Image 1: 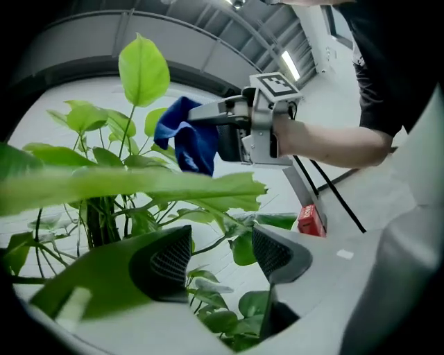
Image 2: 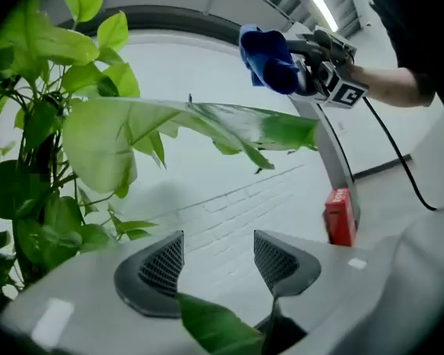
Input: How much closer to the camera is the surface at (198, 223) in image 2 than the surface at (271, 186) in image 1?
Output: 69.7 centimetres.
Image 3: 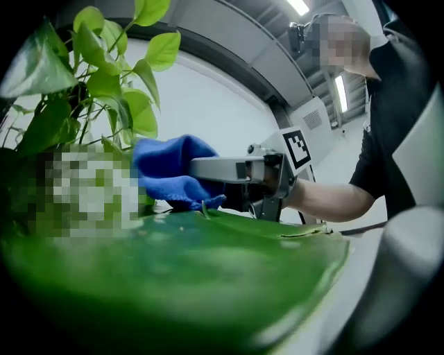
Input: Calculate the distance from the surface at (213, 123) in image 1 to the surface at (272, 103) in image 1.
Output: Approx. 9.2 centimetres.
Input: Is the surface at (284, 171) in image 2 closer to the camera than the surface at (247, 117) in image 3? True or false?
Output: True.
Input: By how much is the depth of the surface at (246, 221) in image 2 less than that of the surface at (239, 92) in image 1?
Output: 150.6 centimetres.
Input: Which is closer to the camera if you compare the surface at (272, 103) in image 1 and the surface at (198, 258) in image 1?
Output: The surface at (272, 103) in image 1.
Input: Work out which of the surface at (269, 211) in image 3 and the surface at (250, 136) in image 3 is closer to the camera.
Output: The surface at (269, 211) in image 3.
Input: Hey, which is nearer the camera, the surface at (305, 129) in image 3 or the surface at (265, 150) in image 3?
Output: The surface at (265, 150) in image 3.
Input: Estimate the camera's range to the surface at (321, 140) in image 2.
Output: Approx. 114.1 centimetres.
